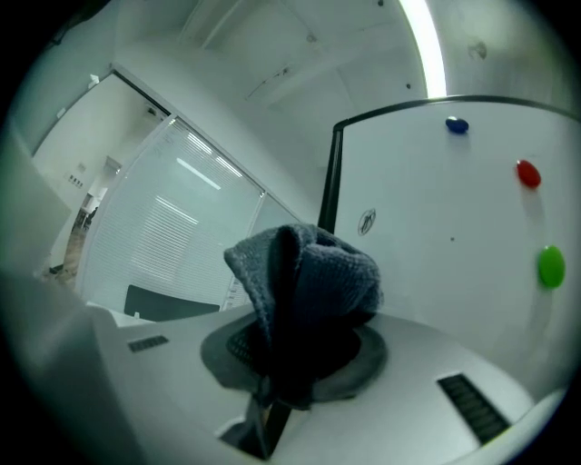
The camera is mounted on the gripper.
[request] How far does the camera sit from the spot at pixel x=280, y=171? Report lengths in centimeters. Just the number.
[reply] 193.2
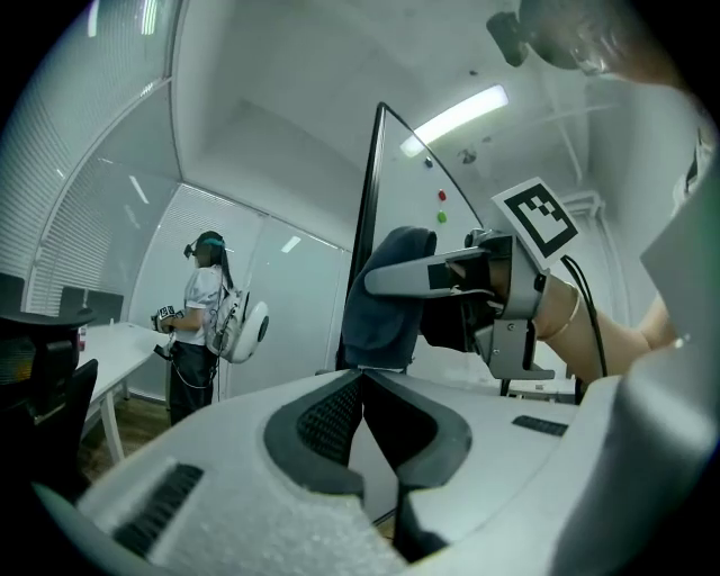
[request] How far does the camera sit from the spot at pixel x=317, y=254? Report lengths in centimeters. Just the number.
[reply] 228.4
